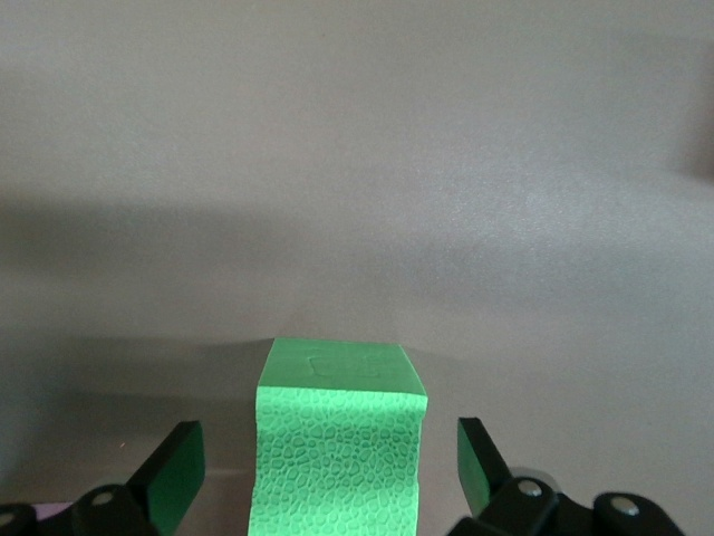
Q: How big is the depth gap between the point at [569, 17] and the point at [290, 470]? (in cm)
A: 5.7
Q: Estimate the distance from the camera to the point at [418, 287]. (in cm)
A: 20.8
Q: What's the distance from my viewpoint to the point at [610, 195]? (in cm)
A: 21.0
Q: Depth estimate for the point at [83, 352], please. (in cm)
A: 20.0
